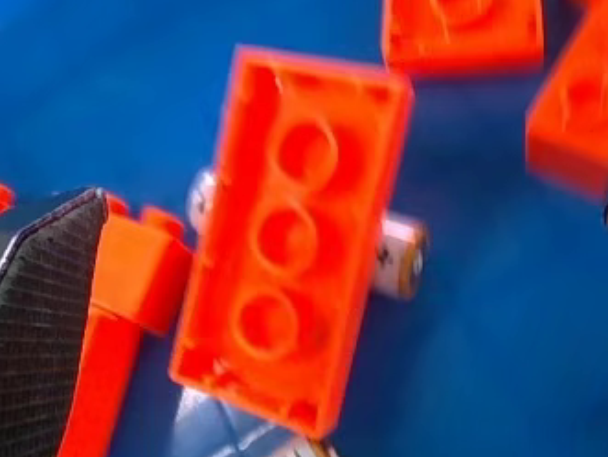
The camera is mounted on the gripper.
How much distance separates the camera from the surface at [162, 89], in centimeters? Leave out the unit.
17.0

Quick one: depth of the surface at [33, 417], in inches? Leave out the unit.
2.9

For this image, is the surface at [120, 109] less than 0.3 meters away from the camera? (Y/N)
Y

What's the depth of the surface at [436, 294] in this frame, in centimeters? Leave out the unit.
13.5

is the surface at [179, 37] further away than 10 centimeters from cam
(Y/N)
Y

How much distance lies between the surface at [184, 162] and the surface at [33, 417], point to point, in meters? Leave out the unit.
0.096

